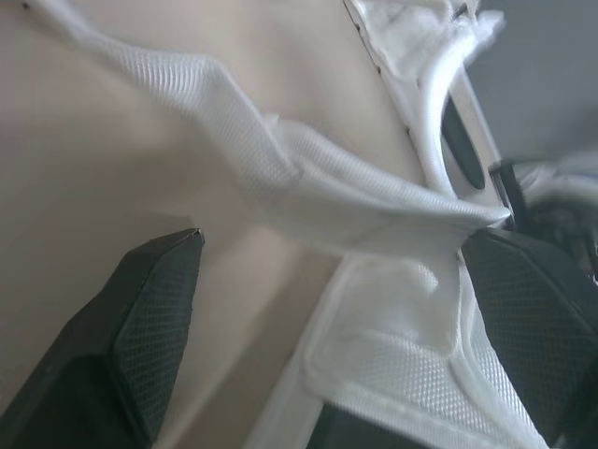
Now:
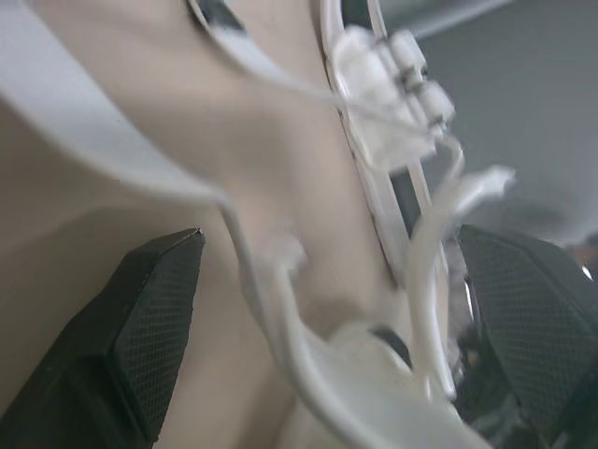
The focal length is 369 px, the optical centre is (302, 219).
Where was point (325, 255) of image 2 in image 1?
hidden
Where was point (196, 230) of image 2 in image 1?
on the gripper
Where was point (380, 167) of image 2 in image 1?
[407, 75]
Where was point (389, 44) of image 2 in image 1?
out of view
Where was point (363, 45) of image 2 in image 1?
out of view
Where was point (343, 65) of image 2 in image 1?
out of view
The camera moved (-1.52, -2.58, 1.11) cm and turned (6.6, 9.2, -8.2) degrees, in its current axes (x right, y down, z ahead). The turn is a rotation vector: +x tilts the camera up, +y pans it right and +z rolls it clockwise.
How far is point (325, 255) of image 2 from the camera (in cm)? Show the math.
In image 1: hidden, so can't triangulate
Depth ≈ 17.8 cm
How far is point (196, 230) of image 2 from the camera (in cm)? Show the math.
In image 1: it moves with the camera, so can't triangulate
Depth ≈ 8.8 cm
